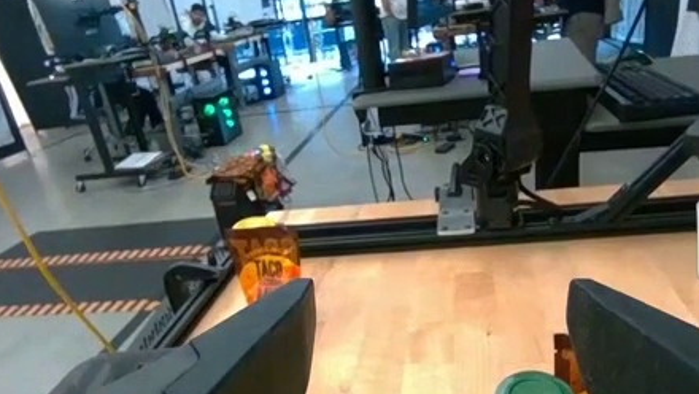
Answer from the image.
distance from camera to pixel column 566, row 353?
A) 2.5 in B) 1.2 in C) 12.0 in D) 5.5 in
C)
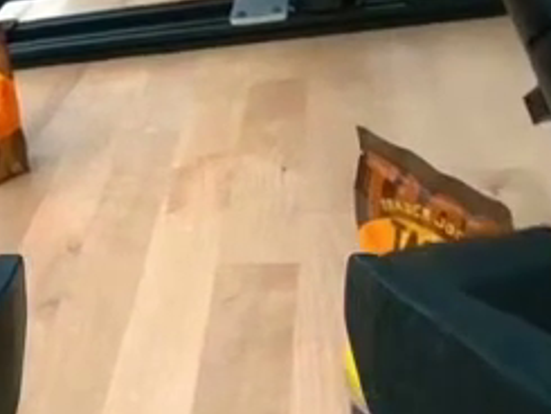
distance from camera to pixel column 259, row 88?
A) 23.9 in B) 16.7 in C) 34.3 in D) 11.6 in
A)
